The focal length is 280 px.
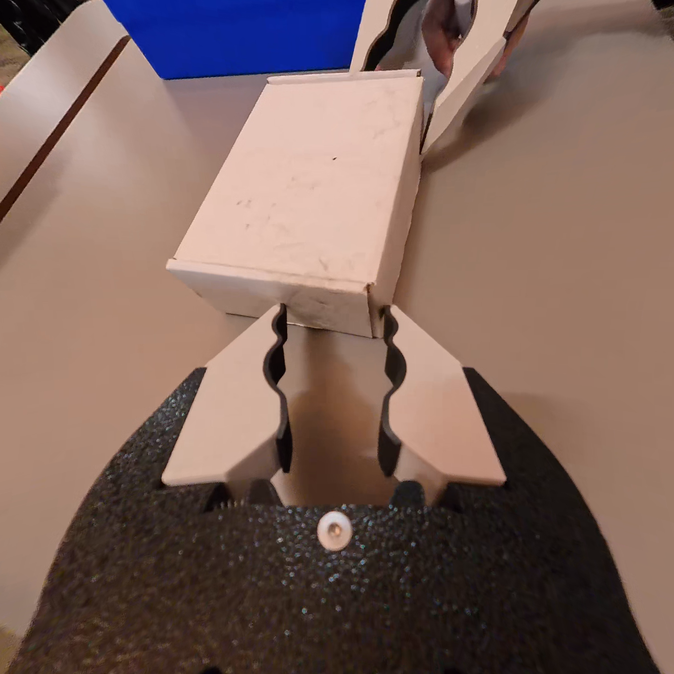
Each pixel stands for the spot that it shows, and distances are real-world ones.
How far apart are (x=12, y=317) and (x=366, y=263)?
29.0cm

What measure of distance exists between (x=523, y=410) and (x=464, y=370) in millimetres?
73

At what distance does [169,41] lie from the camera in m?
0.292

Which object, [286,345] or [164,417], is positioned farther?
[286,345]

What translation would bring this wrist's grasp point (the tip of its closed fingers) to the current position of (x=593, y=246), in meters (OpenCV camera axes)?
(0.150, -0.039, 0.013)

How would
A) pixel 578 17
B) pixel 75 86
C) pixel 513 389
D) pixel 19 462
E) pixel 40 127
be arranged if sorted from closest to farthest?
1. pixel 513 389
2. pixel 19 462
3. pixel 578 17
4. pixel 40 127
5. pixel 75 86

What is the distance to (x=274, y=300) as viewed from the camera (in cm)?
14.9

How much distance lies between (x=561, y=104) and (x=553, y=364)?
0.209 m

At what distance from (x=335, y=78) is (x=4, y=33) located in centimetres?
488.1

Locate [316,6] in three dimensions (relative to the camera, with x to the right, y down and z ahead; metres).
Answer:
(-0.017, -0.279, 0.238)

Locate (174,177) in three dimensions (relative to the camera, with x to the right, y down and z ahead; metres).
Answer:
(-0.149, -0.146, 0.259)

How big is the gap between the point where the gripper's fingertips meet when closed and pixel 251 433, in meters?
0.092

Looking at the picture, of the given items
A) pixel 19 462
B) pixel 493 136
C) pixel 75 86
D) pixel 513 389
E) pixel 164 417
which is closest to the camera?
pixel 164 417

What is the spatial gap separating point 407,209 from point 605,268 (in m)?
0.116

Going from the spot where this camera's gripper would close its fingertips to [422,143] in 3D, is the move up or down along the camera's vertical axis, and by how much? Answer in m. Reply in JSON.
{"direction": "up", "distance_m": 0.113}

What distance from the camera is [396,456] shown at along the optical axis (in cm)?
7.2

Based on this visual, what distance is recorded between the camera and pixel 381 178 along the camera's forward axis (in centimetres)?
14.3

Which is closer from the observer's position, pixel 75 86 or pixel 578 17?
pixel 578 17

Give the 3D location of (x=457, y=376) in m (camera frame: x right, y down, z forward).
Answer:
(0.038, 0.013, 0.090)

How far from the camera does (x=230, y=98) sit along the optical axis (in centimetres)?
29.4

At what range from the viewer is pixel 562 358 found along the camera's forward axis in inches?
5.73

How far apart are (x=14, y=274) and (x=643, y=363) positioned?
44.6 cm

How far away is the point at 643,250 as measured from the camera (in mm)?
160

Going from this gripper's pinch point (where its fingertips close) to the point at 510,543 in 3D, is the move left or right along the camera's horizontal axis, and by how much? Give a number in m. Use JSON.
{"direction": "right", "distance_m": 0.032}

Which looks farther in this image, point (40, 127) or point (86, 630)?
point (40, 127)

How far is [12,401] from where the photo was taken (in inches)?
7.62

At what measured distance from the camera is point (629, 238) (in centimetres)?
16.3
